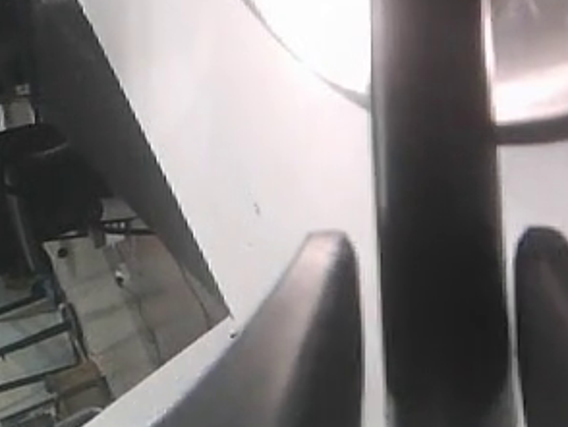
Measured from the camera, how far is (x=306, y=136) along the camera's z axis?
21.4 cm

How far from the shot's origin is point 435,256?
0.108 m

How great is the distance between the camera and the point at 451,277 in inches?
4.27

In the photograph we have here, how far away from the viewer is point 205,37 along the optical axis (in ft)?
0.851

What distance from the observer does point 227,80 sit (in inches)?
9.95

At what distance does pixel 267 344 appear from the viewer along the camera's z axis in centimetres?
9.6

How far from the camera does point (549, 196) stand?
0.428 ft
